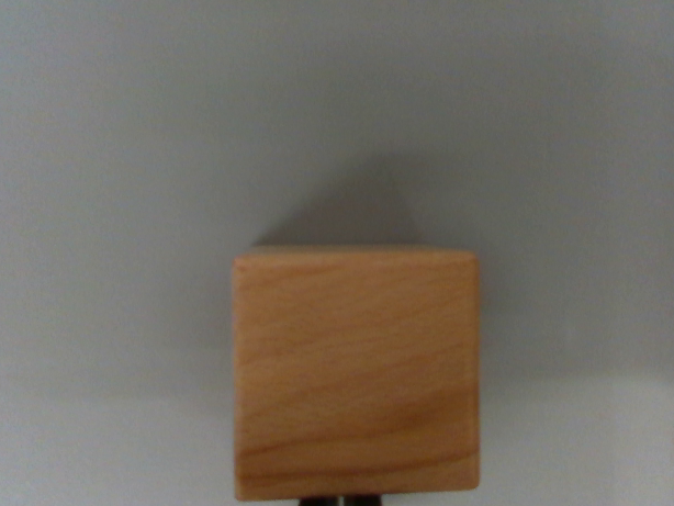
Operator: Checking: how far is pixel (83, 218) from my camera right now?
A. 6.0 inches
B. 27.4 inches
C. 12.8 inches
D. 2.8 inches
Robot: A
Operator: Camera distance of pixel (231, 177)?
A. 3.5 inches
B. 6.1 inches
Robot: B
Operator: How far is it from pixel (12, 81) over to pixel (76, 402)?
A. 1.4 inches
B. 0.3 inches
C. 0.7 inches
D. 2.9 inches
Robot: D
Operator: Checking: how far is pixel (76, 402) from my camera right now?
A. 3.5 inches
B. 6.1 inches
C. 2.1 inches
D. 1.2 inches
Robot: B
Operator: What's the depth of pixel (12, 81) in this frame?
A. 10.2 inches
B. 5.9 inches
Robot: B
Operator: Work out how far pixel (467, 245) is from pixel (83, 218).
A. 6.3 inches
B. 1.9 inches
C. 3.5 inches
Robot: C
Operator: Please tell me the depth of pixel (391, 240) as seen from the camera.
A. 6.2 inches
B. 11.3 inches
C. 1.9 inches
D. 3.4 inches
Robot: A
